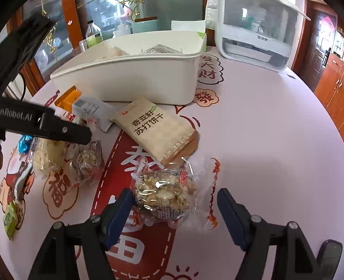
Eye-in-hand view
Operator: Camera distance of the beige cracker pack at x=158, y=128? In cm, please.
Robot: approx. 17.1 centimetres
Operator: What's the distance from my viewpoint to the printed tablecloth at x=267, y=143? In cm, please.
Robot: approx. 16.8 centimetres
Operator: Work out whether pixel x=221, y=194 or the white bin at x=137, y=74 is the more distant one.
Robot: the white bin at x=137, y=74
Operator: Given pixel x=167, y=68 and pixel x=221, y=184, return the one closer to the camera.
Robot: pixel x=221, y=184
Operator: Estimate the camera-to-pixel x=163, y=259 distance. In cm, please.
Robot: approx. 9.4 centimetres
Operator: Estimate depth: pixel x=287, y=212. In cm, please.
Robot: approx. 10.6 centimetres
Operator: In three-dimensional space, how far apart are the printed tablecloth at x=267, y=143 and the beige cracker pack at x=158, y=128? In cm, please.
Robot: approx. 15.2 centimetres
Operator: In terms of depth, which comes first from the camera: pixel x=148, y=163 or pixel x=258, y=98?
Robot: pixel x=148, y=163
